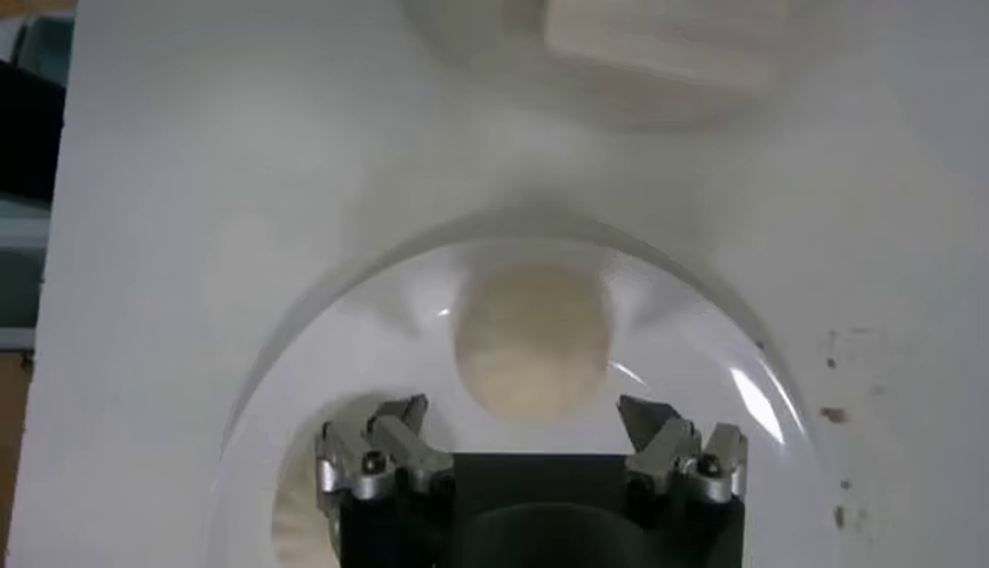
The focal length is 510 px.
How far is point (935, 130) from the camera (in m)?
0.31
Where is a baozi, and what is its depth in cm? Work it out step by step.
Position in the image: (535, 338)
Opposite edges: (533, 261), (533, 422)
Apparent size = 422 - 261 = 161 px
True size ~ 8.4 cm
Depth = focal length * true size / apparent size = 510 * 8.4 / 161 = 26.6 cm
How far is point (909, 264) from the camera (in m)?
0.30
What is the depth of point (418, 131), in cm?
29.6
